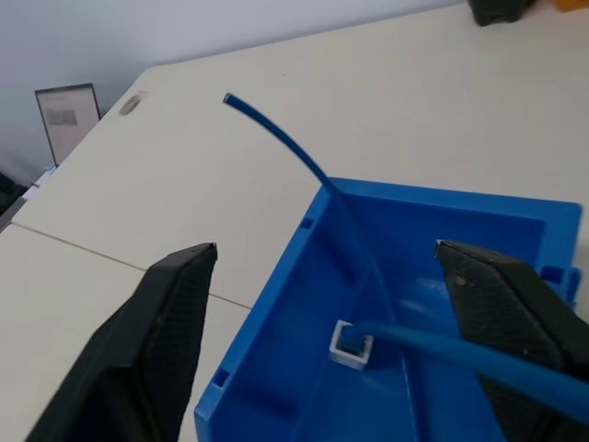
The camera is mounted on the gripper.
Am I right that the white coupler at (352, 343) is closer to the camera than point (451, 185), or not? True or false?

true

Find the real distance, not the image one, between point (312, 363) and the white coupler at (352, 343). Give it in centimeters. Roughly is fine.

3 centimeters

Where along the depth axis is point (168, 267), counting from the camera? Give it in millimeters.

78 millimeters

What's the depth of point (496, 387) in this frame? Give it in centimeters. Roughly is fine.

7 centimeters

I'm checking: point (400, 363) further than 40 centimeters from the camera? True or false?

false

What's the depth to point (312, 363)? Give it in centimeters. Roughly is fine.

22 centimeters

